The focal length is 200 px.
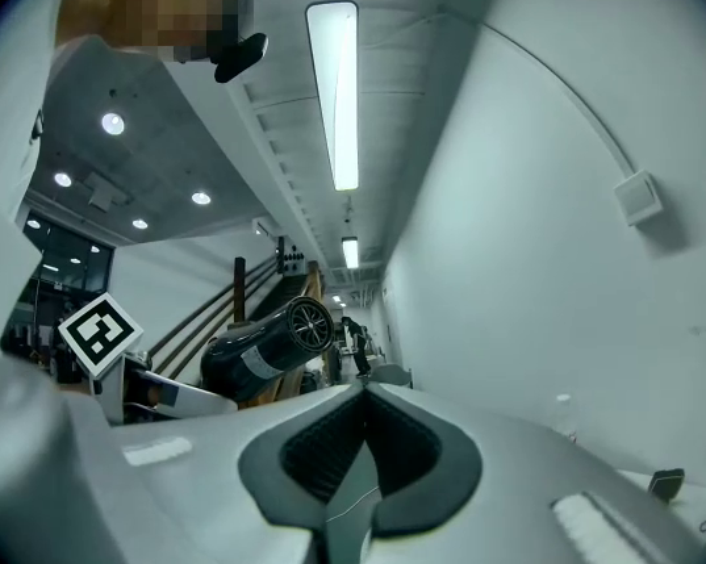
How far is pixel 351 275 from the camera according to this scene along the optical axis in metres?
4.337

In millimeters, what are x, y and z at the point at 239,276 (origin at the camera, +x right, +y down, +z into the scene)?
(-2130, -100, 3500)

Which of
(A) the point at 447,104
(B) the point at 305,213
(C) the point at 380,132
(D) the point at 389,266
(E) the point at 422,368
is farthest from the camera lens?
(D) the point at 389,266

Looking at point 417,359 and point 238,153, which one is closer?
point 238,153

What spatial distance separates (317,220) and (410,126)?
64.54 inches

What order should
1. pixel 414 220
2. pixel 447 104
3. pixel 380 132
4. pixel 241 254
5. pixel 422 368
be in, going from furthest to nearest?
1. pixel 241 254
2. pixel 422 368
3. pixel 414 220
4. pixel 380 132
5. pixel 447 104

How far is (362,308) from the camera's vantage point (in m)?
5.106

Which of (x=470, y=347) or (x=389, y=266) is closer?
(x=470, y=347)

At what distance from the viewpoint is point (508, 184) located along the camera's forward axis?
565 millimetres

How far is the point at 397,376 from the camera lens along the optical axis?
198.6 centimetres

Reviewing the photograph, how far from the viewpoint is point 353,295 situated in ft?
15.925

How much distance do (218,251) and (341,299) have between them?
113.15 inches

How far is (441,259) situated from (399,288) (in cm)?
150.9

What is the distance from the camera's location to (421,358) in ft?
6.445

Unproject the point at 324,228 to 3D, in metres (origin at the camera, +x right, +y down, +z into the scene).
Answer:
(-0.421, -0.779, 2.815)

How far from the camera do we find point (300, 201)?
7.105ft

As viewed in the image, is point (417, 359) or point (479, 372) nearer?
point (479, 372)

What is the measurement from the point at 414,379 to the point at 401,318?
871mm

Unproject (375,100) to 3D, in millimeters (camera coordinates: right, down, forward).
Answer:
(137, -1244, 1079)

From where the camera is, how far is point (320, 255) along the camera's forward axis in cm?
338.2

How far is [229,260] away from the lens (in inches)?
133.26

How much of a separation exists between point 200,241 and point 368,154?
2.791m

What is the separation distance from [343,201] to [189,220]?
130.91 inches
